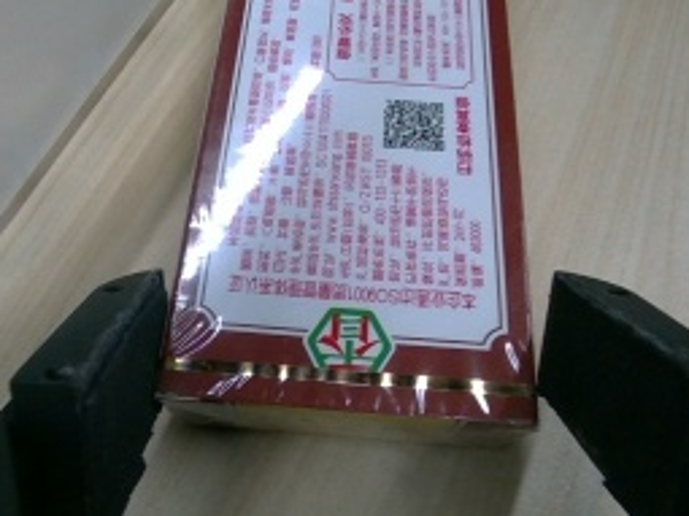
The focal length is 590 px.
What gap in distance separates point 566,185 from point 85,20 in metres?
0.111

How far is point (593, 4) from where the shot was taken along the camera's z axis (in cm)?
16.2

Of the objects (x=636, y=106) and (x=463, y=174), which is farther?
(x=636, y=106)

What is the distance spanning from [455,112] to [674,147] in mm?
64

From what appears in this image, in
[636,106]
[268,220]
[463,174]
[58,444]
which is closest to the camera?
[58,444]

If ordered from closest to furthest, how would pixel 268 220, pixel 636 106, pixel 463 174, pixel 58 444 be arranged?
pixel 58 444 < pixel 268 220 < pixel 463 174 < pixel 636 106

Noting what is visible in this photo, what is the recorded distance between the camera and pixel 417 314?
97 millimetres

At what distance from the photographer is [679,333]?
0.248 ft

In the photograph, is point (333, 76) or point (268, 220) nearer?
point (268, 220)

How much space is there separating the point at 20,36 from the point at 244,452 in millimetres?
85

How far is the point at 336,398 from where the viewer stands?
3.59 inches

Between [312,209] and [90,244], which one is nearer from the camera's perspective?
[312,209]

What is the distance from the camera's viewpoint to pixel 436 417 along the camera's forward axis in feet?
0.300

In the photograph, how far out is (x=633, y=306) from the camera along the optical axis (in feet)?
0.271

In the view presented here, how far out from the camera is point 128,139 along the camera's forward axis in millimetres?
135

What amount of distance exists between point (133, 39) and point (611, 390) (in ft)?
0.430

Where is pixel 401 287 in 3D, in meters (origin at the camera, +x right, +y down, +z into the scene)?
(0.009, 0.005, 0.099)

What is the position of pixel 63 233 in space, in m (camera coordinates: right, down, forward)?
(-0.061, -0.005, 0.124)

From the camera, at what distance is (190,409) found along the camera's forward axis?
0.275 ft

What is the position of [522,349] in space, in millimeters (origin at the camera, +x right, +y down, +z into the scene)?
(25, 13, 83)

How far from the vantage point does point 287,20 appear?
0.108 metres

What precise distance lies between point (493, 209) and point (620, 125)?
0.204 feet

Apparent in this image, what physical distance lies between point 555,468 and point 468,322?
38 mm
